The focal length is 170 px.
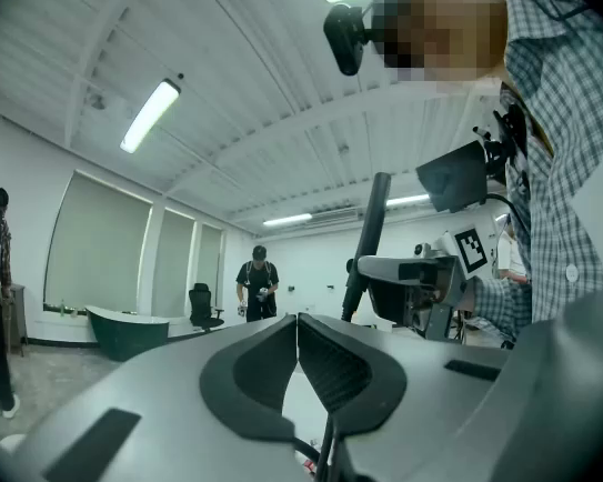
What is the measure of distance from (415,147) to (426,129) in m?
0.389

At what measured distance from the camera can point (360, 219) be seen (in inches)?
172.25

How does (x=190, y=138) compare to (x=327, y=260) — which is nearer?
(x=190, y=138)

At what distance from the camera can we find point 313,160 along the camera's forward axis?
8.531ft

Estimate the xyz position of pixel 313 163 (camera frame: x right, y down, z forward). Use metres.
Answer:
(0.220, -1.311, 2.676)

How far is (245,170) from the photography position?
2689mm

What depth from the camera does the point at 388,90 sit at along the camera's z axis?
130.5 centimetres

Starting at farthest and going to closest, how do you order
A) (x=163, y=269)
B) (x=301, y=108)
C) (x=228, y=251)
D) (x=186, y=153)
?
(x=228, y=251) > (x=163, y=269) > (x=186, y=153) > (x=301, y=108)

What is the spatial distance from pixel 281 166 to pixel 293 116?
1008 millimetres

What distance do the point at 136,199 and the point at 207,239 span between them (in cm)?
187.2

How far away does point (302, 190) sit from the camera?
3.475 m

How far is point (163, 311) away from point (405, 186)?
5698 millimetres

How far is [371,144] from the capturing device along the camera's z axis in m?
2.273

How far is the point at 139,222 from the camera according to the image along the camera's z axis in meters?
2.428

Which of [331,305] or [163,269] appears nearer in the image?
[163,269]

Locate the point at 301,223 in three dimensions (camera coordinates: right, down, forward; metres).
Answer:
(0.003, -0.511, 4.946)

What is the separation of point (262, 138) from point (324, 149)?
100.1 cm

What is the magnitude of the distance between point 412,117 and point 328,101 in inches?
47.62

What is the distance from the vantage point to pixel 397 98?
1317mm

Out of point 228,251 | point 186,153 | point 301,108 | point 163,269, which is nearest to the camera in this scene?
point 301,108

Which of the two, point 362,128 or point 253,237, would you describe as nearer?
point 362,128

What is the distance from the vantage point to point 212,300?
370.6 centimetres

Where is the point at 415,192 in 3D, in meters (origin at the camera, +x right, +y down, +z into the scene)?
(2.655, -1.079, 3.400)
